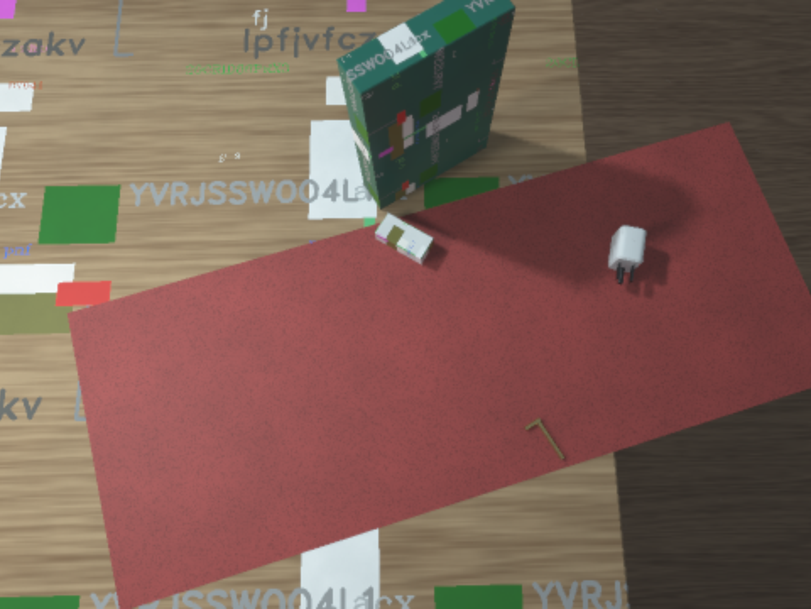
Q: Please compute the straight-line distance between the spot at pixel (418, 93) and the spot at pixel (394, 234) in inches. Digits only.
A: 6.2
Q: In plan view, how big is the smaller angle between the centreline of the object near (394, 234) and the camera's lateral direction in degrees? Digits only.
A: 31
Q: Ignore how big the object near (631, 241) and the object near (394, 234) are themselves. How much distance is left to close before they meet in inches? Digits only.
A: 6.6
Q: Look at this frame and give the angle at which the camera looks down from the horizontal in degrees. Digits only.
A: 76
